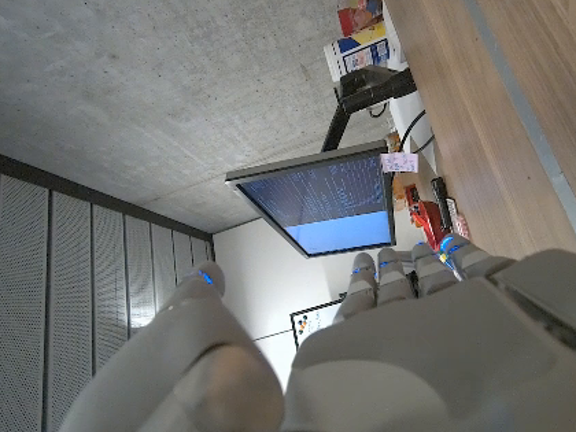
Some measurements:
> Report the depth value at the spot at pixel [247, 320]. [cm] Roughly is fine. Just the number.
239
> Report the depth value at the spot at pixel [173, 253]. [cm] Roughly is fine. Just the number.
224
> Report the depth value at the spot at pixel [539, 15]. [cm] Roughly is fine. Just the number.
18
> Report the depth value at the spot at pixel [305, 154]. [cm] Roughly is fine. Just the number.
183
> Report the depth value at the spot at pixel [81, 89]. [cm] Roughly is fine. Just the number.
121
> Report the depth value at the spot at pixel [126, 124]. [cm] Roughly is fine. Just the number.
140
